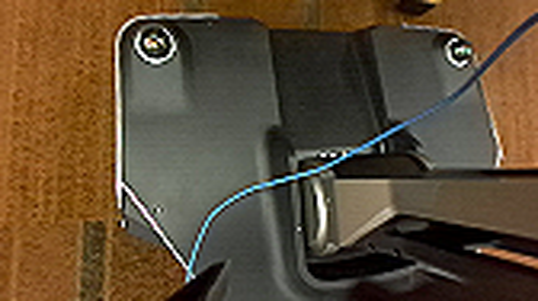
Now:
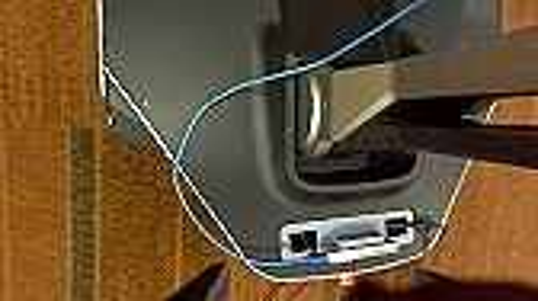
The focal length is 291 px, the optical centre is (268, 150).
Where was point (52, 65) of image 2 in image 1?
[69, 165]
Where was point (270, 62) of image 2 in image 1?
[274, 162]
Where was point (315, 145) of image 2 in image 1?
[324, 246]
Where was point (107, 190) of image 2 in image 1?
[116, 283]
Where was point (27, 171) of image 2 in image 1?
[38, 270]
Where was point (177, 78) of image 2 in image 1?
[188, 184]
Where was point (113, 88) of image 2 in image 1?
[129, 200]
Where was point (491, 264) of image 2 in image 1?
out of view
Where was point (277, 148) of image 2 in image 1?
[286, 244]
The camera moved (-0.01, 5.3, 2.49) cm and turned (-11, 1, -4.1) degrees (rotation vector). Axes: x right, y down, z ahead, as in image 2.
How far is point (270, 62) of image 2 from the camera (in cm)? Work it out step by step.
Same point in image 1: (274, 162)
Lens distortion: small
Corrected for the turn = (274, 162) rotated by (11, -1, 4.1) degrees = (270, 106)
Shift in y = 106 − 62 = 44 px
Pixels from centre = 106 − 150 = -44 px
Depth = (focal length × move down − pixels from centre × move ahead) / shift = (291 × 5.3 − (-44) × 2.49) / 44 = (1542.3 − (-109.56)) / 44 = 1651.86 / 44 = 37.5 cm
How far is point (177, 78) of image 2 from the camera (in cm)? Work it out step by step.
Same point in image 1: (188, 184)
Lens distortion: small
Corrected for the turn = (188, 184) rotated by (11, -1, 4.1) degrees = (182, 122)
Shift in y = 122 − 78 = 44 px
Pixels from centre = 122 − 150 = -28 px
Depth = (focal length × move down − pixels from centre × move ahead) / shift = (291 × 5.3 − (-28) × 2.49) / 44 = (1542.3 − (-69.72)) / 44 = 1612.02 / 44 = 36.6 cm
